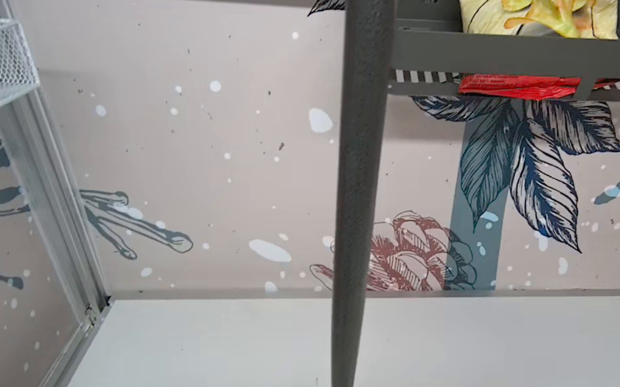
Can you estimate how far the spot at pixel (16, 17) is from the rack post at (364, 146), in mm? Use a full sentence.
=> From the rack post at (364, 146) to the spot at pixel (16, 17) it is 557 millimeters.
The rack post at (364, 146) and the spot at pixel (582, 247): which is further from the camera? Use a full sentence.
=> For the rack post at (364, 146) versus the spot at pixel (582, 247), the deeper object is the spot at pixel (582, 247).
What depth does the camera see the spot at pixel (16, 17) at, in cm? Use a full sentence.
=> The spot at pixel (16, 17) sits 57 centimeters from the camera.
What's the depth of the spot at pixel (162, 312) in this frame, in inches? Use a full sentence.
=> In camera coordinates, the spot at pixel (162, 312) has a depth of 26 inches.
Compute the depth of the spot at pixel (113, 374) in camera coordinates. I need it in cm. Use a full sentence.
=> The camera sees the spot at pixel (113, 374) at a depth of 56 centimeters.
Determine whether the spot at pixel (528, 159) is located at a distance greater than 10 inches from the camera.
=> yes
